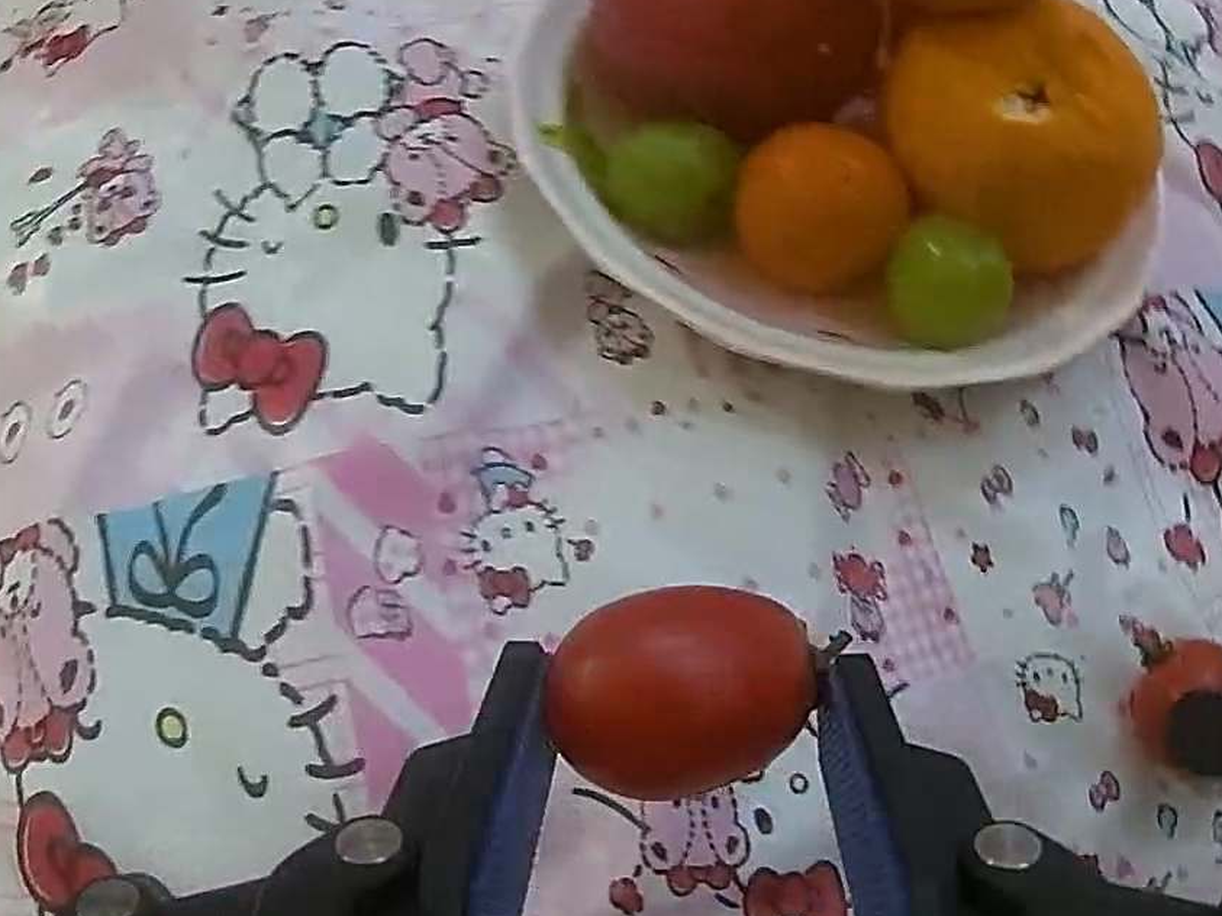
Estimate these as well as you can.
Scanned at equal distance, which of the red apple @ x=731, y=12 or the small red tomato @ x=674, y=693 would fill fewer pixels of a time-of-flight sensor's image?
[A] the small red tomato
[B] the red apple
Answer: A
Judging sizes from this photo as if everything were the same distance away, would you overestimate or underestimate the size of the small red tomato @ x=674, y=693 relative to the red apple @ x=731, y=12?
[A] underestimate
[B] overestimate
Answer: B
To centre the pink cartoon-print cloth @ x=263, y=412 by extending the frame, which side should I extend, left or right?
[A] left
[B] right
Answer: A
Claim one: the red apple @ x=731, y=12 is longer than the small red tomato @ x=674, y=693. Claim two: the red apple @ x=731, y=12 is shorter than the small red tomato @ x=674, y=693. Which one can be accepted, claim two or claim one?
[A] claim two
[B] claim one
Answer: B
